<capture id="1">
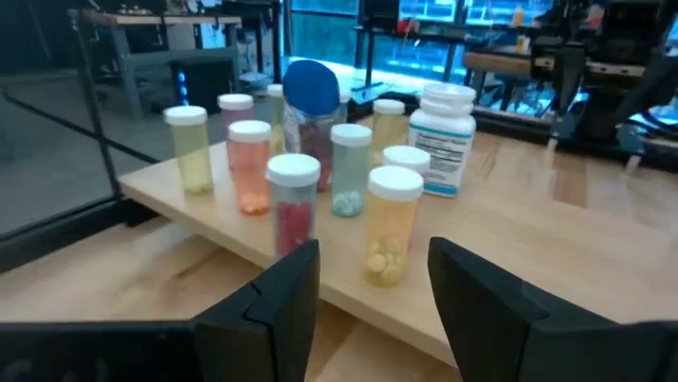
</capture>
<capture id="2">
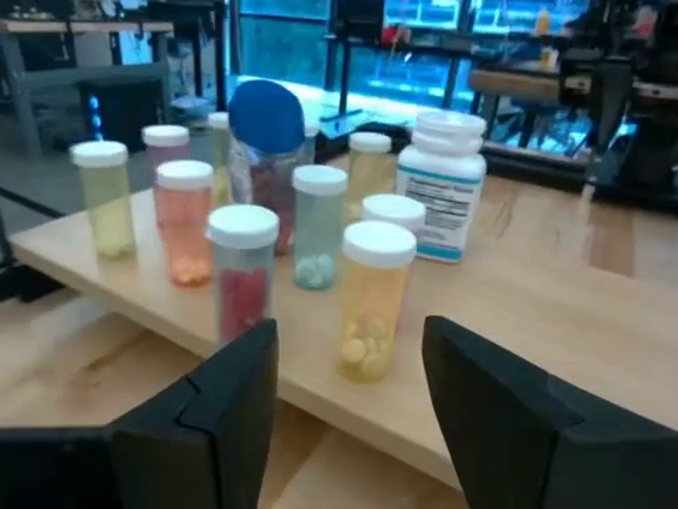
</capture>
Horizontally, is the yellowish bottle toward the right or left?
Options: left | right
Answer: left
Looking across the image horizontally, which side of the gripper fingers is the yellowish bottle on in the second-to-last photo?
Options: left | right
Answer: left
